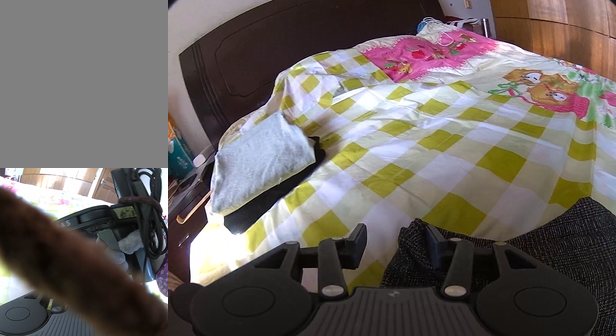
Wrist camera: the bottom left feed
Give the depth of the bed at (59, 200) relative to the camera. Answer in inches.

24.4 inches

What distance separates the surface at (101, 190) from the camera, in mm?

2468 millimeters

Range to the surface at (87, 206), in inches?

25.4 inches

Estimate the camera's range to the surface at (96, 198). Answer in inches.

104.1 inches

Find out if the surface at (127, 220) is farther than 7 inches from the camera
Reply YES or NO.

NO

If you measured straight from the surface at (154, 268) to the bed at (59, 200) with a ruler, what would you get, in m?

0.701 meters

